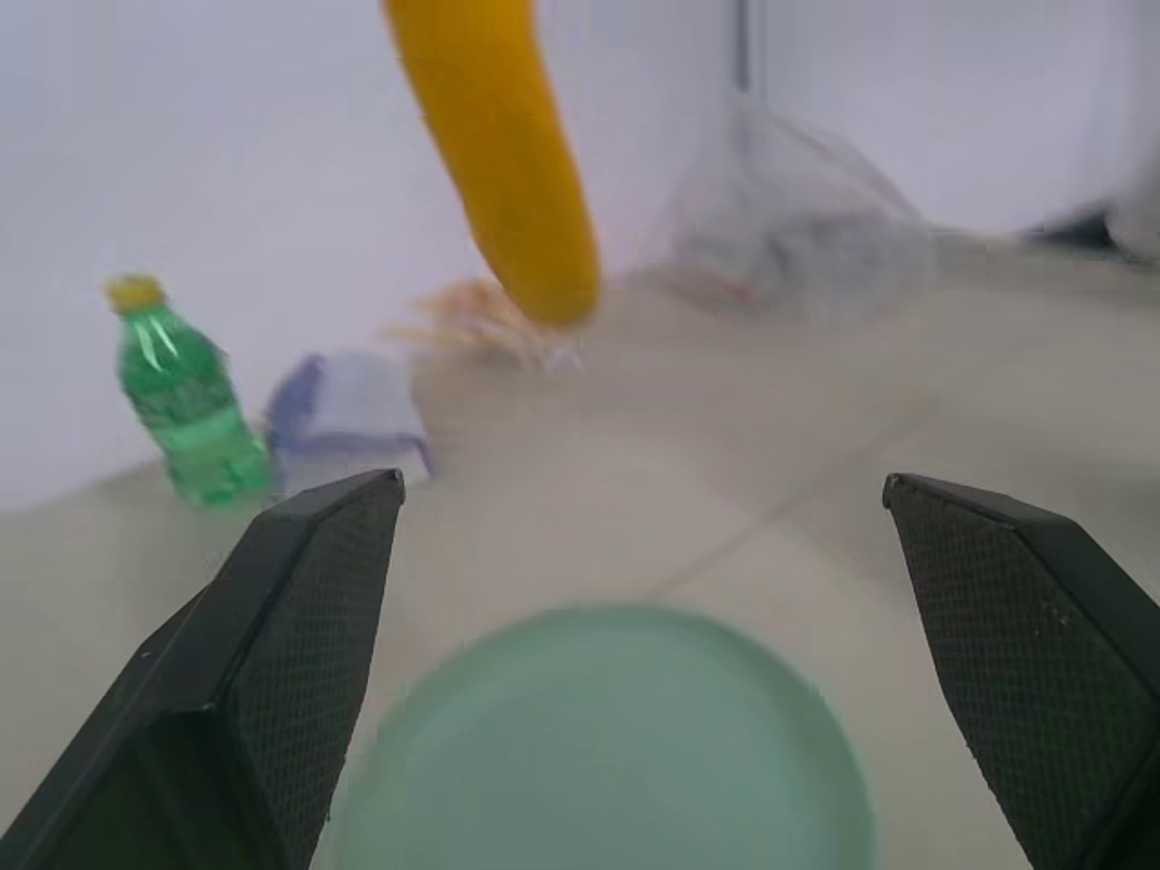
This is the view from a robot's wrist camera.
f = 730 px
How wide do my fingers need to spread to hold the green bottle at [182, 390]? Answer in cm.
~6.6 cm

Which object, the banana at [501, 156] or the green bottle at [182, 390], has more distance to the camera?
the green bottle

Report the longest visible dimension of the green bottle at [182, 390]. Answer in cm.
~16.9 cm

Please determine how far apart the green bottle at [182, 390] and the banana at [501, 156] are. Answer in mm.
~385 mm

